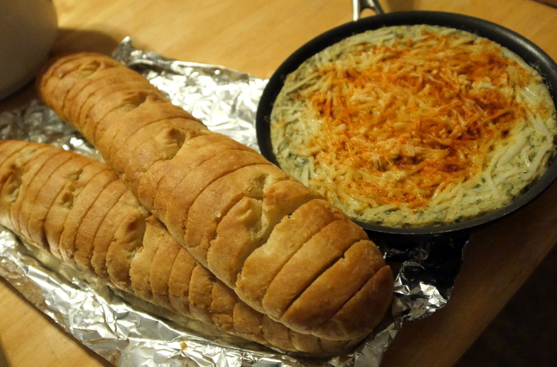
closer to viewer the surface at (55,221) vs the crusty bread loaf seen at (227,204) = the crusty bread loaf seen at (227,204)
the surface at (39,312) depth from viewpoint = 62.5 cm
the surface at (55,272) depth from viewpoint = 64.5 cm
